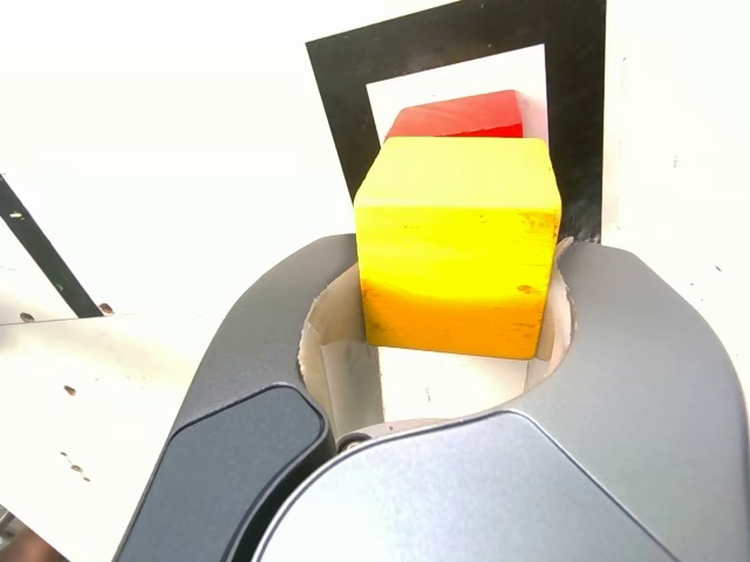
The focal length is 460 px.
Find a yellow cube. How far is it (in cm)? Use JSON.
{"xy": [457, 213], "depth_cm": 8.8}
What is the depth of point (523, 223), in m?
0.086
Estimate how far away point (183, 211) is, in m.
0.214
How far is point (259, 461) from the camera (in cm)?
6.4
